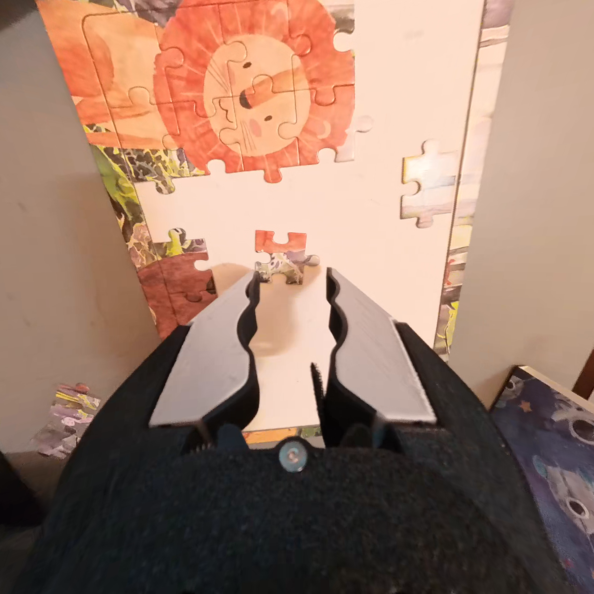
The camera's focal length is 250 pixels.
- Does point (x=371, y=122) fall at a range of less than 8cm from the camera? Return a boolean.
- False
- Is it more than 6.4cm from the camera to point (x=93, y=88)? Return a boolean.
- True
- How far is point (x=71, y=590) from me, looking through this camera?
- 3.6cm
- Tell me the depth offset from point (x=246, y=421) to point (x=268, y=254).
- 8.7cm
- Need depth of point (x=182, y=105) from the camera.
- 12.8cm
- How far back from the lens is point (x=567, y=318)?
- 18.9cm
